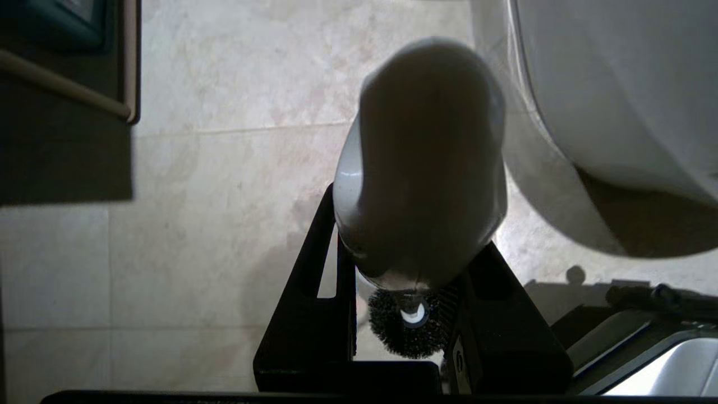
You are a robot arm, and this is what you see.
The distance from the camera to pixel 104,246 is 600 mm.
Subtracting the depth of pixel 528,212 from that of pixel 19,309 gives 81 mm.
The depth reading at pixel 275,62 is 580 mm.
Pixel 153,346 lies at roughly 589 mm from the camera.
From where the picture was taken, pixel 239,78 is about 585 mm away.
